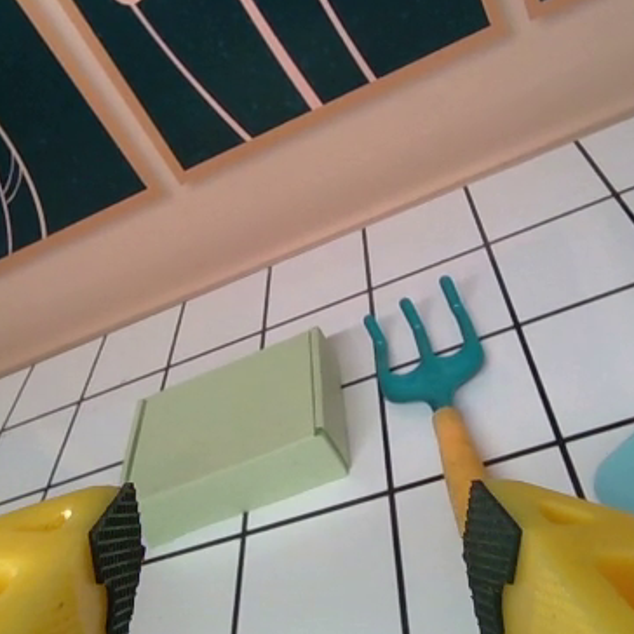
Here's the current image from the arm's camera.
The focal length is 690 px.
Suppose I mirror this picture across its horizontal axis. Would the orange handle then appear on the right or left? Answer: right
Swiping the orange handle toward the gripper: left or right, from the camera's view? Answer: left
